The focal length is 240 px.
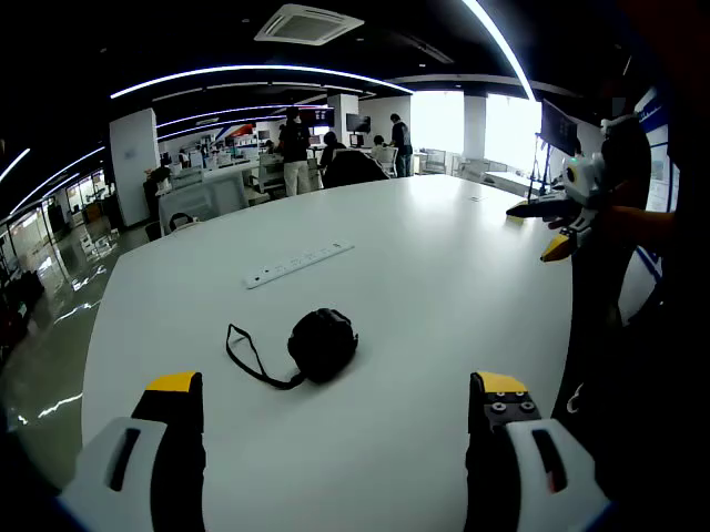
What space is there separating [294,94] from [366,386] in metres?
7.456

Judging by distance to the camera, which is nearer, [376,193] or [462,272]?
[462,272]

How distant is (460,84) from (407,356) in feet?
20.857

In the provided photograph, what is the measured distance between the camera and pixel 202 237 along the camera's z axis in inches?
28.20

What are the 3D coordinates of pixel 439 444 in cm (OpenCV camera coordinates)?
(10.8, 20.7, 20.0)

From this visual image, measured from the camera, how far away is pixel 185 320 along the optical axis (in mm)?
373

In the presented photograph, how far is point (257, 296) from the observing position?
444 millimetres

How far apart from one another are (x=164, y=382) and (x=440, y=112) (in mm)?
6576

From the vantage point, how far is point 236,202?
3.318 ft

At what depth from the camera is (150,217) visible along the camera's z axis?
2.432 metres

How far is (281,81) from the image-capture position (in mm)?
4053

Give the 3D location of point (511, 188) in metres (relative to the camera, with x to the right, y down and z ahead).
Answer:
(2.393, -1.157, 2.639)

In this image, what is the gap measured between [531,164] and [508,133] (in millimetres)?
872

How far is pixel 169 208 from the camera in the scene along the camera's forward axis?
800mm

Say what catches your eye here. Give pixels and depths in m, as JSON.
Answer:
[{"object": "tape measure", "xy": [323, 345], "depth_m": 0.264}]

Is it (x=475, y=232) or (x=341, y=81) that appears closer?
(x=475, y=232)

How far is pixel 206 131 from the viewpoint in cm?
498.1

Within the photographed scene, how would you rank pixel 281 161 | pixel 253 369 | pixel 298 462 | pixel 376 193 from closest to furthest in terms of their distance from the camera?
1. pixel 298 462
2. pixel 253 369
3. pixel 376 193
4. pixel 281 161
